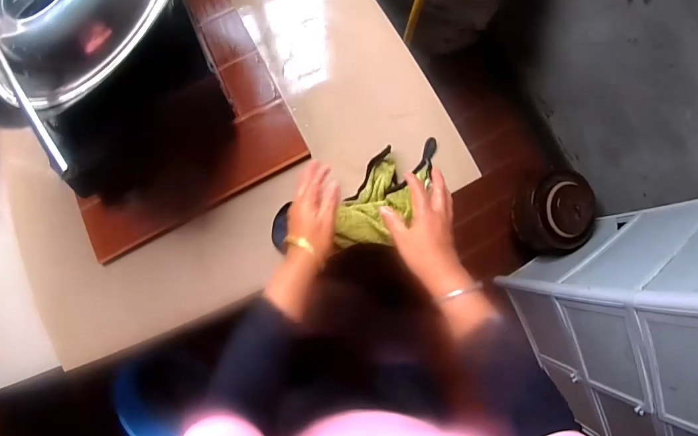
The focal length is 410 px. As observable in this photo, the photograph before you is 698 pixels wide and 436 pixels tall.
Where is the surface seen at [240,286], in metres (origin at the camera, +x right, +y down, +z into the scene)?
(-0.168, 0.109, 0.614)

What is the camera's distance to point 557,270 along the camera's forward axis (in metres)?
0.969

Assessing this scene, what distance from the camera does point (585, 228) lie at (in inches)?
39.57

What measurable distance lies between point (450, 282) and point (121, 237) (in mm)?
503

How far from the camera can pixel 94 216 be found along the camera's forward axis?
1.908 ft

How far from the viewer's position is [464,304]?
429mm

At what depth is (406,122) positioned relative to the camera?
2.065 feet

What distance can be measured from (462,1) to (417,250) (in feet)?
2.443

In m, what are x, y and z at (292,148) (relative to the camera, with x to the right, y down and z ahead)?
(-0.085, -0.104, 0.601)

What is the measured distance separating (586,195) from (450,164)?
646mm

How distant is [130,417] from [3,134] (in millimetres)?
752

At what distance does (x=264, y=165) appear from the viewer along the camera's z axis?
0.599m

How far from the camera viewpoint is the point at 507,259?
1.257m

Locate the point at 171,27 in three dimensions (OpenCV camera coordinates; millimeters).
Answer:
(-265, -280, 518)

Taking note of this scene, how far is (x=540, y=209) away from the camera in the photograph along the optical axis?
1.039m

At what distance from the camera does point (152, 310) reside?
0.612m
